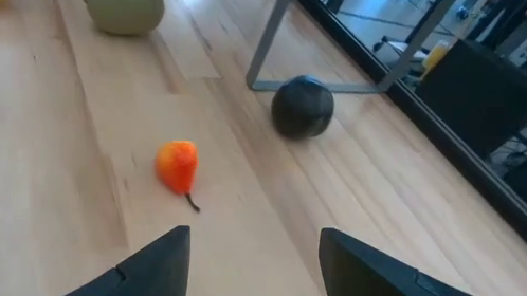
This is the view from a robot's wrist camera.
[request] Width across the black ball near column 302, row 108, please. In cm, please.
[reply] around 5.6 centimeters
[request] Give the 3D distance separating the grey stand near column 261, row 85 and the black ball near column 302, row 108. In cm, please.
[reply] around 7.8 centimeters
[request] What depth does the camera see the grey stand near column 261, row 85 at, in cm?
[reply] around 36.0 centimeters
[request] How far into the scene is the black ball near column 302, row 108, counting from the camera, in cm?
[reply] around 29.8 centimeters
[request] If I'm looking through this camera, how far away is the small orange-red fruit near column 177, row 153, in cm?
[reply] around 22.5 centimeters
